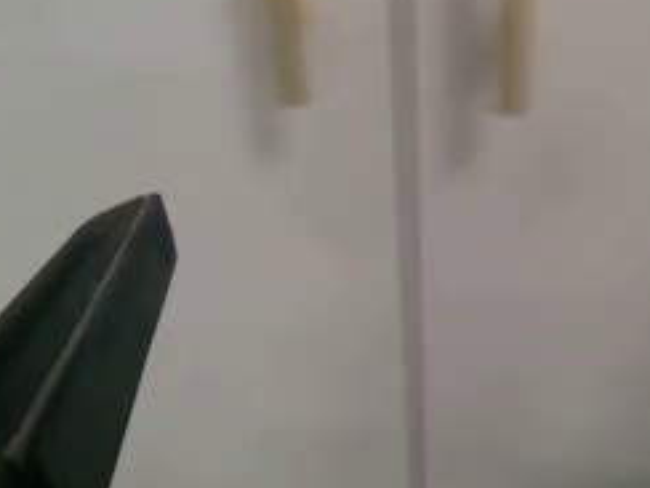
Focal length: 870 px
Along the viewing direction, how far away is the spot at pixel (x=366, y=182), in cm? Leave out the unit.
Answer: 38.4
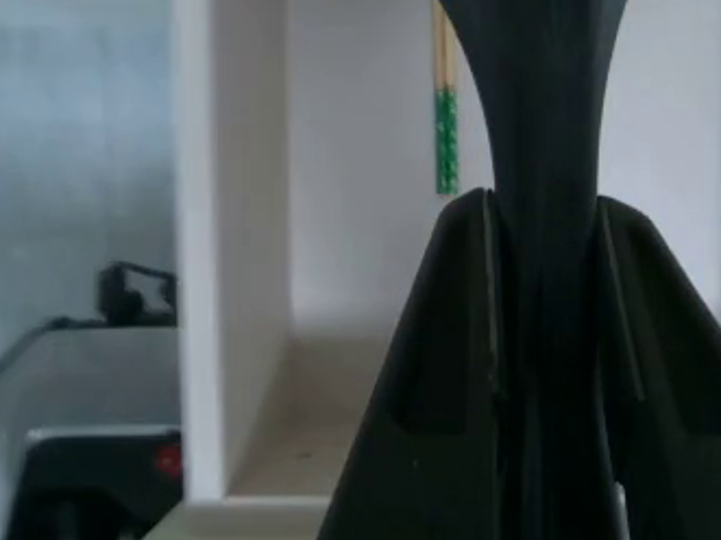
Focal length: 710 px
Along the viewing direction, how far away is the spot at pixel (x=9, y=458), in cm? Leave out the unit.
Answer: 73.0
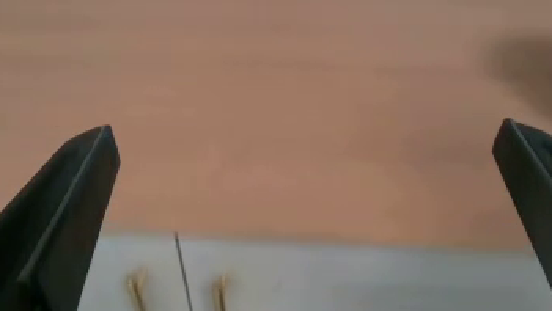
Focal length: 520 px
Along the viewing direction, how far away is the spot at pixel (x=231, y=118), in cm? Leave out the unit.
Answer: 52.7
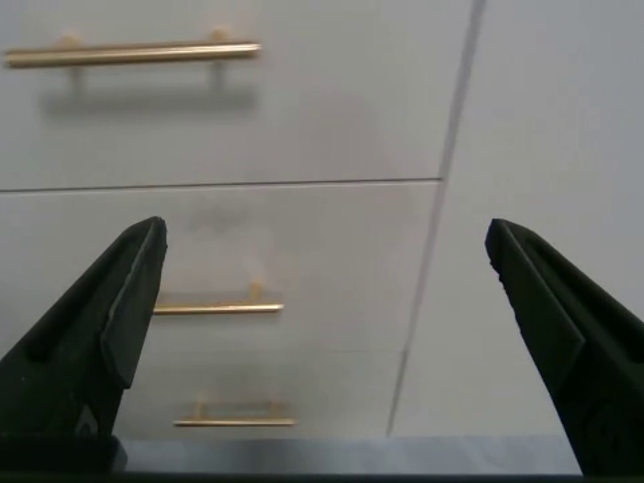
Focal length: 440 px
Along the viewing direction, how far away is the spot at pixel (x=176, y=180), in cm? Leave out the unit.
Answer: 31.6
